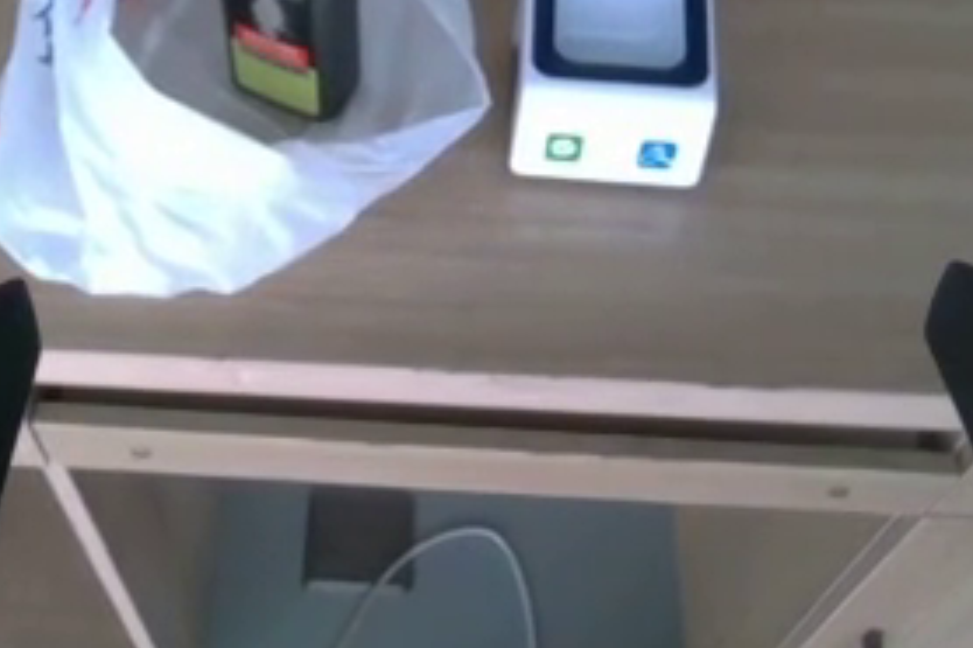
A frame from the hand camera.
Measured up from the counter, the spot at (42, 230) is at 4.0 centimeters.
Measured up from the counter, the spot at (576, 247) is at 0.0 centimeters.
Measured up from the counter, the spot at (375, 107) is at 1.6 centimeters.
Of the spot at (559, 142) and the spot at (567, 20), the spot at (559, 142) is lower.
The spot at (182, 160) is 9.7 centimeters above the counter.
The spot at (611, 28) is 5.8 centimeters above the counter.
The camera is 43.6 centimeters above the counter.
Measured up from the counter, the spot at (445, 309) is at 0.0 centimeters.
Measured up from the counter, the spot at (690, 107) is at 5.1 centimeters.
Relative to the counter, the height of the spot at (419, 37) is 4.8 centimeters.
